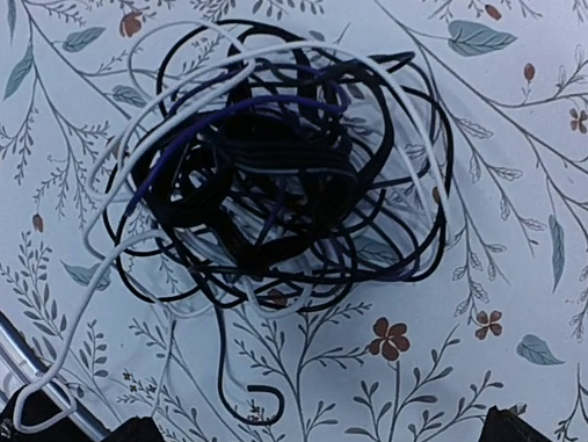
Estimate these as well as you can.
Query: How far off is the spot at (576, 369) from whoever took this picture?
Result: 15.5 cm
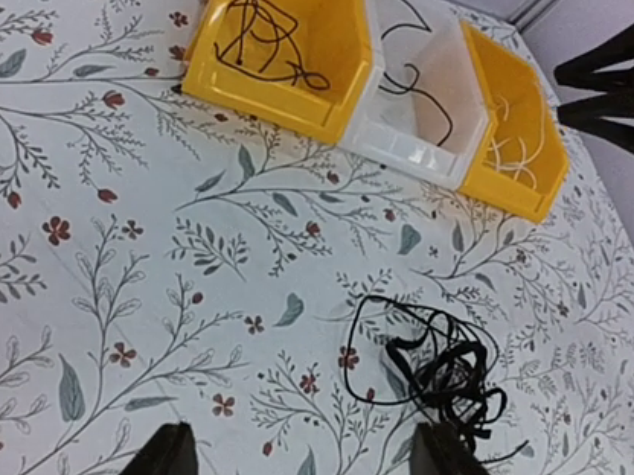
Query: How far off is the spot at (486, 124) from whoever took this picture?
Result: 41.0 cm
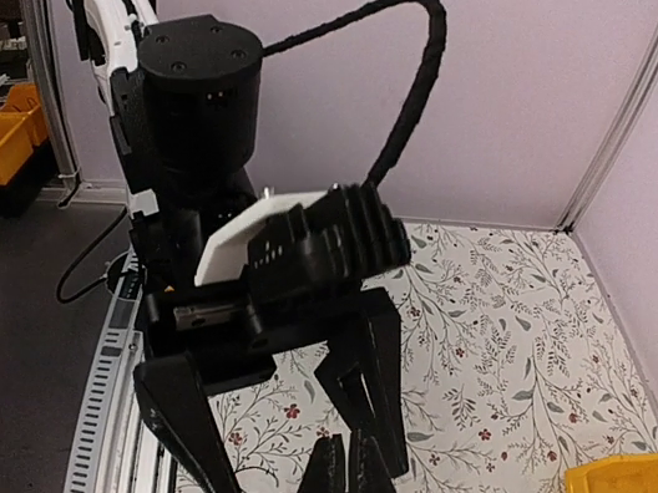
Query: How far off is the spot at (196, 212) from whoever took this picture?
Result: 20.2 cm
